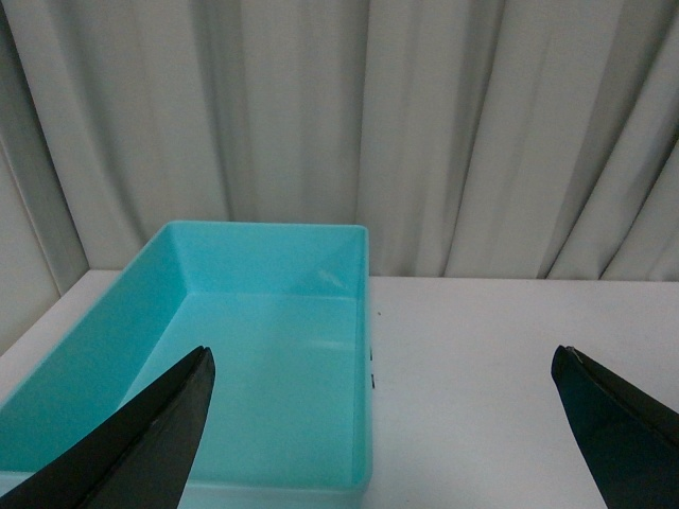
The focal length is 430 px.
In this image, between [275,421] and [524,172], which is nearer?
[275,421]

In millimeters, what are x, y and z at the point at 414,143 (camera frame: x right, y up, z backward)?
(86, 134, -483)

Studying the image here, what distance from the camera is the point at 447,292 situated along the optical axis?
0.574 meters

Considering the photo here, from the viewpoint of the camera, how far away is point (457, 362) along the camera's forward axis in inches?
18.09

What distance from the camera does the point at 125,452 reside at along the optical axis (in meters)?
0.066

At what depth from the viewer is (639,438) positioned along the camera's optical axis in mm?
75

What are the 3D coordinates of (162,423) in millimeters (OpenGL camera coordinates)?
(-32, -29, -76)

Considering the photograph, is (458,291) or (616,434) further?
(458,291)

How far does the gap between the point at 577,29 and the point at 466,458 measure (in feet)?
1.370

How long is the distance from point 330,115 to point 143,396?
1.431 ft

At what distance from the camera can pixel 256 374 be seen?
0.432 m

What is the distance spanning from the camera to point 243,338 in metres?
0.479

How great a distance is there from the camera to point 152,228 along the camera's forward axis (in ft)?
1.860

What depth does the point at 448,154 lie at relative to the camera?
0.491 metres

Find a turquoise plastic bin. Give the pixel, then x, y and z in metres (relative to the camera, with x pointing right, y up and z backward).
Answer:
[319, 265], at (-0.024, -0.006, -0.526)

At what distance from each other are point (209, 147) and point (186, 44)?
0.355 feet

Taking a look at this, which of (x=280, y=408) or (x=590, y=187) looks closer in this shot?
(x=280, y=408)

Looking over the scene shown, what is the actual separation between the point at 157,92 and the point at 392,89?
0.252 m
